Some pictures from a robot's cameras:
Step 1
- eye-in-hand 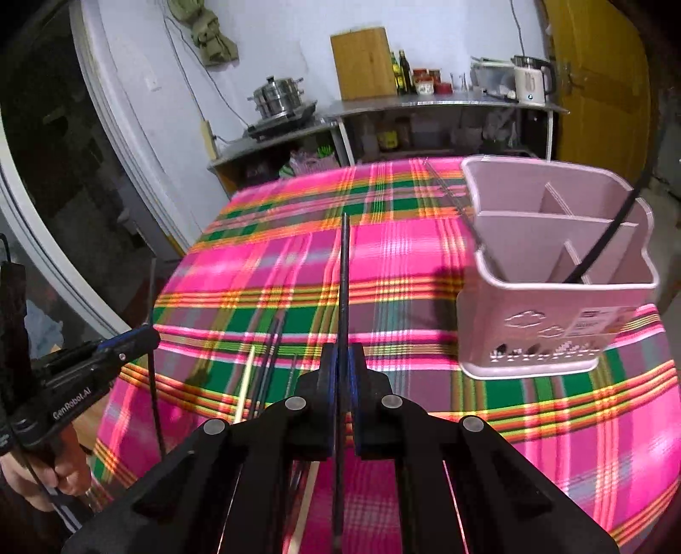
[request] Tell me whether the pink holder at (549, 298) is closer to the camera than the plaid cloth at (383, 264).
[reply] yep
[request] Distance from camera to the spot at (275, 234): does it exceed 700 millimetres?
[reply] nope
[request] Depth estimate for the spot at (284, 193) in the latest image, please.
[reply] about 529 millimetres
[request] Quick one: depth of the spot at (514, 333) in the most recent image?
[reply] about 140 millimetres
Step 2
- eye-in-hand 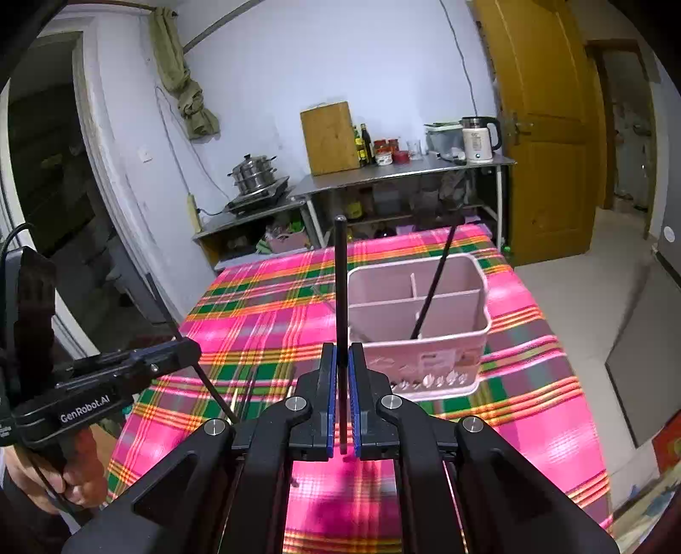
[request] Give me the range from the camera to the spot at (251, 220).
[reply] about 1320 millimetres
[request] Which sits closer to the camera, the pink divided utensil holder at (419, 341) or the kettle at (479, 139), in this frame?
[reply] the pink divided utensil holder
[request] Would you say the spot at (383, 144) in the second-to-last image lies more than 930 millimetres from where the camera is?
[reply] yep
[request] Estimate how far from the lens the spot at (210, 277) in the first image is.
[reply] about 384 millimetres
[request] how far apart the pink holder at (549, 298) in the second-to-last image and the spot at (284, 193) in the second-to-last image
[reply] about 522 millimetres
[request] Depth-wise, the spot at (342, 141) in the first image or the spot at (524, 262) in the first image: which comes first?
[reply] the spot at (524, 262) in the first image
